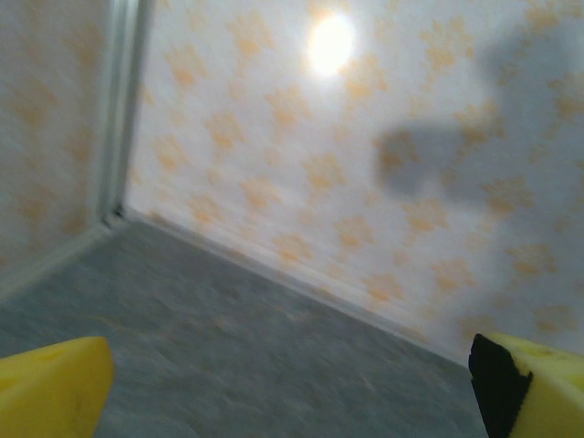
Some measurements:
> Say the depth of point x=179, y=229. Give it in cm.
54.5 centimeters
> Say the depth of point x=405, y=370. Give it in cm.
44.1 centimeters
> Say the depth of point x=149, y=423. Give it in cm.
29.5 centimeters
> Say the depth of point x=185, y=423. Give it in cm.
30.4 centimeters
